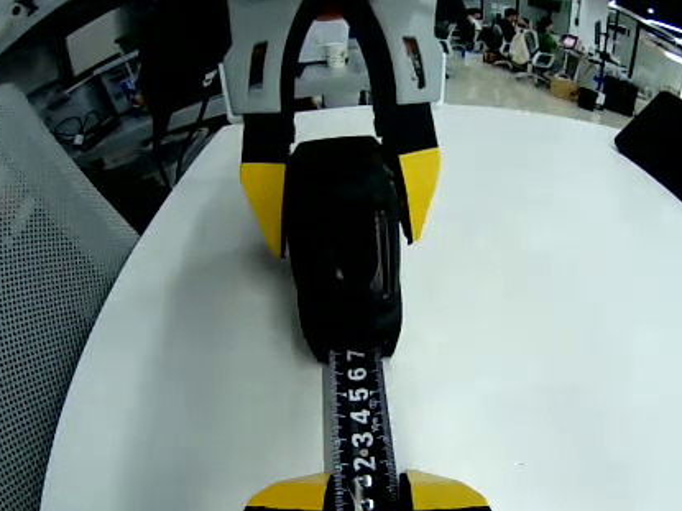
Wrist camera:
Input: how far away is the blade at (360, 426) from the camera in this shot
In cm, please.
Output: 12.4 centimetres.
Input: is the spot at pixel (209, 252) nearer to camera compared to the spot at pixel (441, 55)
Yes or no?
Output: No.
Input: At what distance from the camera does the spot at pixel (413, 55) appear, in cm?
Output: 13.7 centimetres.
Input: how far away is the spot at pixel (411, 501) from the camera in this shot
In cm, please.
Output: 7.3 centimetres.
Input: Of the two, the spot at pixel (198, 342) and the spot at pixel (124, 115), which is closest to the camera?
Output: The spot at pixel (198, 342).
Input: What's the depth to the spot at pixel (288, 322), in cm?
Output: 18.0 centimetres.
